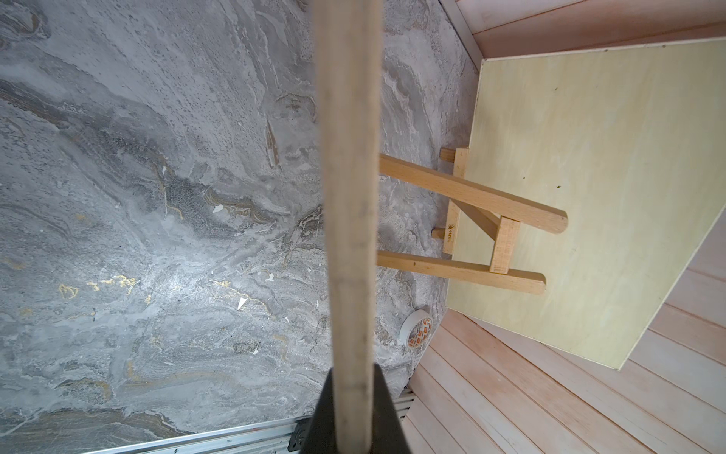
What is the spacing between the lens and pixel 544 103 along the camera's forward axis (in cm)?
33.7

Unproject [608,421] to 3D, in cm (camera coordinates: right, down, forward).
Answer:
(49.3, 34.5, 49.5)

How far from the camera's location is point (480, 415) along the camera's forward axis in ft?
2.120

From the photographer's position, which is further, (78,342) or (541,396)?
(541,396)

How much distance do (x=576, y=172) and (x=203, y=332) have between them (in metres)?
0.546

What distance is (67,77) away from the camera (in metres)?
0.205

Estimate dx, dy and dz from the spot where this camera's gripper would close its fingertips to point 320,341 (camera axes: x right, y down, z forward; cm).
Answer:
(-6.7, 13.6, 37.0)

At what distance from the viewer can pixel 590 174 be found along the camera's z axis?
0.342m

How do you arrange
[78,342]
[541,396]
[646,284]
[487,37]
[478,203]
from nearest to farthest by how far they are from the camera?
[478,203] < [78,342] < [646,284] < [487,37] < [541,396]

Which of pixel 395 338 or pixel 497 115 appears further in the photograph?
pixel 395 338

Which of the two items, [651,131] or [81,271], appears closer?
[81,271]

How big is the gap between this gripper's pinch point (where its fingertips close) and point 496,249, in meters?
0.207

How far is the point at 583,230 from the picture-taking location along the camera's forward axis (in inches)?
14.64

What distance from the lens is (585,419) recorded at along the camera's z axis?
1.696ft

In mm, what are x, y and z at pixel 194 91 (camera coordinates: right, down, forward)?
(-160, -130, 251)

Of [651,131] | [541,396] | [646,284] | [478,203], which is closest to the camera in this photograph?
[478,203]

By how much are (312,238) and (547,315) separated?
0.431 meters

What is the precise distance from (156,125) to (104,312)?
19.6 cm

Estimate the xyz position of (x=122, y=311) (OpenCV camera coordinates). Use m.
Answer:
(-0.260, 0.082, 0.282)

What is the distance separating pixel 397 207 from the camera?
1.491ft

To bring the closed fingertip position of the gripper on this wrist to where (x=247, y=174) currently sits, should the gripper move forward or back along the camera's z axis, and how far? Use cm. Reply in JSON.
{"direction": "forward", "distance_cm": 20.8}

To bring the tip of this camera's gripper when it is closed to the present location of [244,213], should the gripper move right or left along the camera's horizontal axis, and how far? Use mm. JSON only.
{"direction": "left", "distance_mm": 139}

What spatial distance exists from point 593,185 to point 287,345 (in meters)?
0.505

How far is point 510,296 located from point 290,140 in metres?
0.459

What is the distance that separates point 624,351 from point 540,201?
26.6cm

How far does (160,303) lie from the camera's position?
29.9cm

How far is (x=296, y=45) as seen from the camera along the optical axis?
11.19 inches
